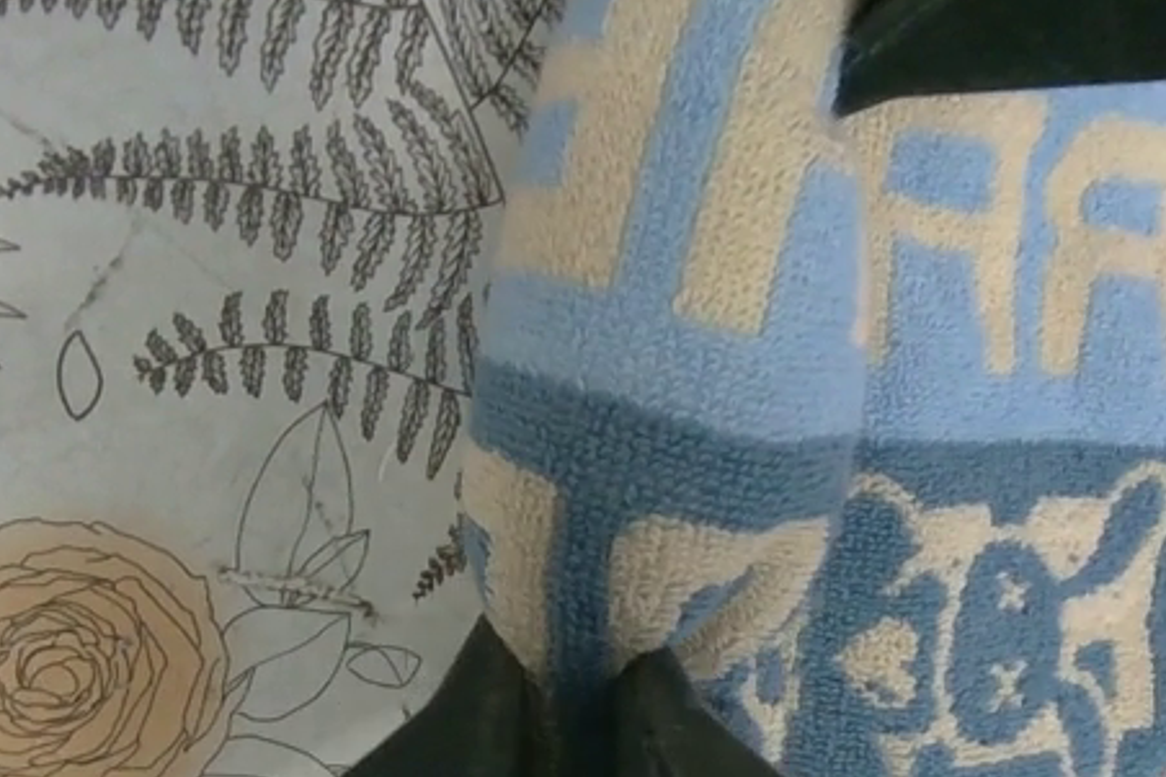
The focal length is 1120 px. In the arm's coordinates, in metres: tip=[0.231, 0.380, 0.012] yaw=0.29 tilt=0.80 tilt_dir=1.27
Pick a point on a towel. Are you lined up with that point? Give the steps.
Towel: pixel (1048, 357)
Going straight down, the gripper lands at: (535, 614)
Gap right in the image ≈ 0.077 m
Gap up in the image ≈ 0.033 m
Image right, in the arm's axes = (cos(yaw), sin(yaw)) = (cos(0.29), sin(0.29)) = (0.958, 0.286)
Image up, in the arm's axes = (-sin(yaw), cos(yaw)) = (-0.286, 0.958)
Move = gap right · image right + gap up · image up = 0.077 · (0.958, 0.286) + 0.033 · (-0.286, 0.958) = (0.064, 0.054) m
New position = tip + move = (0.231, 0.380) + (0.064, 0.054) = (0.295, 0.434) m
Length of the move = √(0.064² + 0.054²) = 0.084 m
Lined up (within 0.02 m)? 0.084 ≥ 0.02, so no
